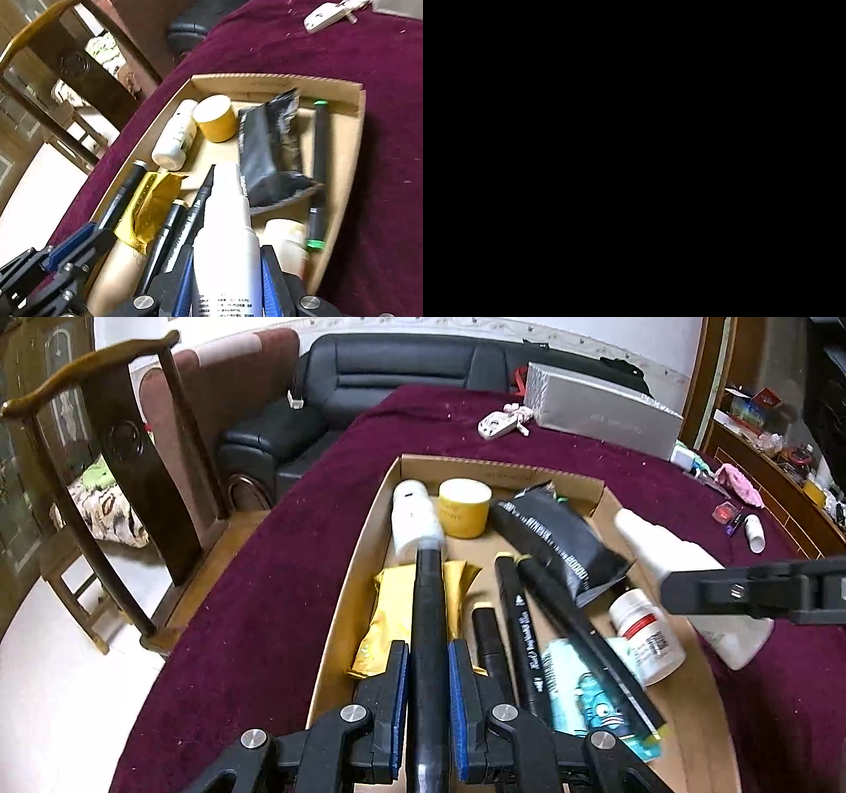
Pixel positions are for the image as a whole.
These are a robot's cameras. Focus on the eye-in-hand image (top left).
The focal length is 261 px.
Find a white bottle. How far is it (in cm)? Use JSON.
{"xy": [227, 270], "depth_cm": 9.6}
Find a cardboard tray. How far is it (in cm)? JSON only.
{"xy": [343, 148], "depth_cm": 20.7}
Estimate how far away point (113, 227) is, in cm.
19.4
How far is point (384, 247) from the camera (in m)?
0.16
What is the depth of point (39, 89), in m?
2.10
